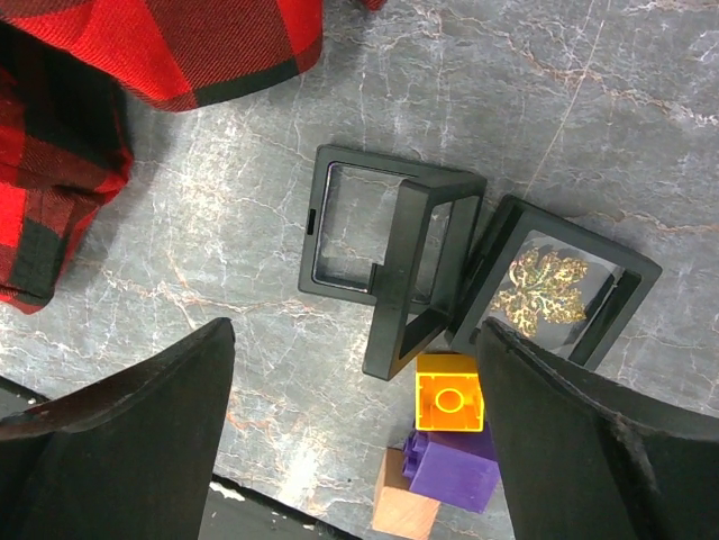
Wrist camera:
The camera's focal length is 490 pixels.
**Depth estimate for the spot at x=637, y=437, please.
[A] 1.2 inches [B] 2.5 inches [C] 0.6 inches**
B

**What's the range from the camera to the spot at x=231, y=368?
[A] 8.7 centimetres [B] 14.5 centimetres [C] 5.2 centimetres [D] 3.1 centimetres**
B

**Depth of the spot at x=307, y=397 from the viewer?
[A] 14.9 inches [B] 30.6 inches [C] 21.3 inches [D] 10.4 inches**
D

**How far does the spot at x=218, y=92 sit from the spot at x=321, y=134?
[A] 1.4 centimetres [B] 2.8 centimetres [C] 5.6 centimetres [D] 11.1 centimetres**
C

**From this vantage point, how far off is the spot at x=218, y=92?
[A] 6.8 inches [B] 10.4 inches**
A

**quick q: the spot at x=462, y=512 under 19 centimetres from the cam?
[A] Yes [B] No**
B

